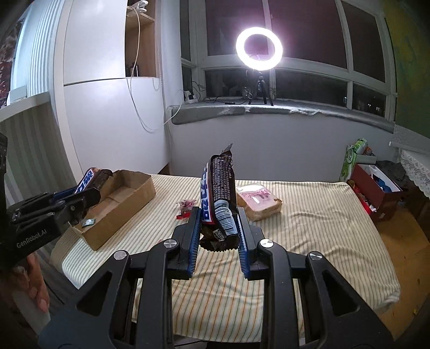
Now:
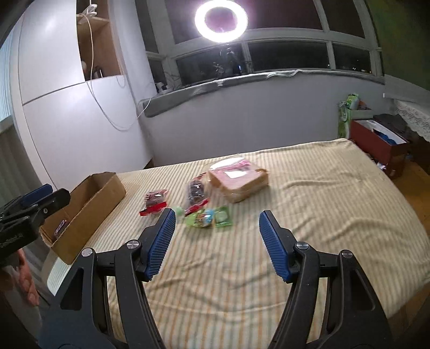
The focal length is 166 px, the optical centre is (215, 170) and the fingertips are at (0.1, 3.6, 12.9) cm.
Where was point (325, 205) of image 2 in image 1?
[319, 233]
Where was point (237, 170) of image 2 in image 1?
[260, 196]
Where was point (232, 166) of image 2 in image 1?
[256, 192]
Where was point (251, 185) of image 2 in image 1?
[269, 210]
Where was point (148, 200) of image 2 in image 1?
[185, 207]
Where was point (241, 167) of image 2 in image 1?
[263, 195]
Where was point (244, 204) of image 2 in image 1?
[261, 223]
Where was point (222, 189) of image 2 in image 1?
[246, 209]
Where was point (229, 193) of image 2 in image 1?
[252, 213]
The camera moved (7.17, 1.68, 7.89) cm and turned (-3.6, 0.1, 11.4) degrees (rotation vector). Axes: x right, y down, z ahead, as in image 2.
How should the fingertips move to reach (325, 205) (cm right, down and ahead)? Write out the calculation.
Match in image 1: (319, 233)
Lens distortion: too large to triangulate
Depth by eye ~ 21.5 cm
Right of the camera ~ 17.1 cm
Down from the camera ~ 5.6 cm
Offset = (right, down, depth) - fingertips = (17.1, 5.6, 21.5) - (0.1, 3.6, 12.9) = (17.0, 2.0, 8.6) cm
Would the fingertips close on that exact spot? no
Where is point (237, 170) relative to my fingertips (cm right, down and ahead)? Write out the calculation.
Match in image 1: (260, 196)
Lens distortion: small
With the camera's turn undone = (260, 196) rotated by (3.6, -0.1, -11.4) degrees = (263, 176)
Parallax in x = 263 - 237 = 26 px
Pixels from centre = 263 - 215 = 48 px
Depth = (focal length * move right - pixels from centre * move ahead) / parallax = (166 * 7.17 - 48 * 7.89) / 26 = (1190.22 - 378.72) / 26 = 811.5 / 26 = 31.2 cm
Right of the camera = (x - centre x) * depth / focal length = (237 - 215) * 31.2 / 166 = 4.1 cm
Down from the camera = (y - centre y) * depth / focal length = (170 - 170) * 31.2 / 166 = 0.0 cm
Offset = (right, down, depth) - fingertips = (4.1, 0.0, 31.2) - (0.1, 3.6, 12.9) = (4.0, -3.6, 18.3) cm
Would the fingertips close on that exact spot? no
